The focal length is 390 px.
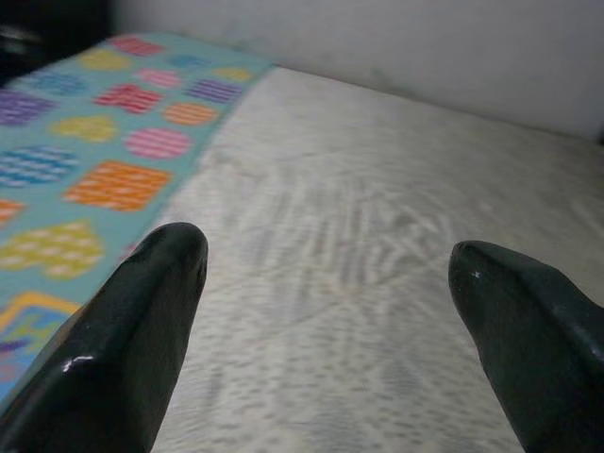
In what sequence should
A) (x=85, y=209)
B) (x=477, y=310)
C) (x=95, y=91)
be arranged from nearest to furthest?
(x=477, y=310) → (x=85, y=209) → (x=95, y=91)

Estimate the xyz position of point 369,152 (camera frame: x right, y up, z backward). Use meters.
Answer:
(0.158, 0.184, -0.930)

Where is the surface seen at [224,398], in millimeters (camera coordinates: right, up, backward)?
(-85, -181, -407)

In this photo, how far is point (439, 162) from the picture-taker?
968 mm

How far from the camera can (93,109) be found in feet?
2.735

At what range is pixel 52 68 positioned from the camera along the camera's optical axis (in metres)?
0.931

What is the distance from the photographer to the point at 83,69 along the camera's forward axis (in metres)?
0.959

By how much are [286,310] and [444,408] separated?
0.729 feet

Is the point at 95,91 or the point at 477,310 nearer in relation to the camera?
the point at 477,310

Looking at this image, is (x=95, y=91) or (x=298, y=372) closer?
(x=298, y=372)

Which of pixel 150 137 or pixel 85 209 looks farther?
pixel 150 137

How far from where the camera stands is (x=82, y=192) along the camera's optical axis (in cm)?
62.3

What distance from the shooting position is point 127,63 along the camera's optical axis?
1042 millimetres

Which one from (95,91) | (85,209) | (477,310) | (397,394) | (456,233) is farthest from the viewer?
(95,91)

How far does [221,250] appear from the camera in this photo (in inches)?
22.77

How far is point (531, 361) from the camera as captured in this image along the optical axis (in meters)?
0.070

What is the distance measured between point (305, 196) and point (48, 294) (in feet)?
1.423

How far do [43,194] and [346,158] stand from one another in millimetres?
593

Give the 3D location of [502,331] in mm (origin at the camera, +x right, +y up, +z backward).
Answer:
(41, -21, -79)

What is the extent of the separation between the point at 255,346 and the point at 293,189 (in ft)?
1.176

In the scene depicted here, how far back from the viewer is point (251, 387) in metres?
0.422

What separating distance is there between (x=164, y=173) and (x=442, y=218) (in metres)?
0.542

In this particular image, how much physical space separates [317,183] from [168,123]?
36.9 cm
